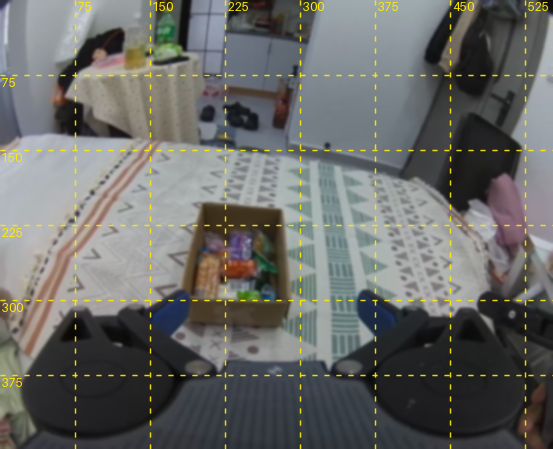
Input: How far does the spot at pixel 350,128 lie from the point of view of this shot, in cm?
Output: 163.0 centimeters.
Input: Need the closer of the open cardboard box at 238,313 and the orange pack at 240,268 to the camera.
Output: The open cardboard box.
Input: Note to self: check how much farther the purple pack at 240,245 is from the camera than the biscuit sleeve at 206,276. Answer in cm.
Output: 8.7 centimeters.
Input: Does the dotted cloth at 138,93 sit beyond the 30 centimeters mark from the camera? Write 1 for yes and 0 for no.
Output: 1
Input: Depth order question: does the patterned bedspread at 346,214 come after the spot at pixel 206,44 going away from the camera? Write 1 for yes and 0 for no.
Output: 0
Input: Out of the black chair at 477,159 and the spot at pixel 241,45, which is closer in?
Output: The black chair at 477,159.
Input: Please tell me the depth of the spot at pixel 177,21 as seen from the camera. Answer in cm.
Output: 220.7 centimeters.
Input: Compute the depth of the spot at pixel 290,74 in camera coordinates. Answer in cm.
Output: 233.7 centimeters.
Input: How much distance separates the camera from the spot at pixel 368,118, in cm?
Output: 155.4 centimeters.
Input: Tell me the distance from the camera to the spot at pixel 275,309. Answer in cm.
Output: 34.5 centimeters.
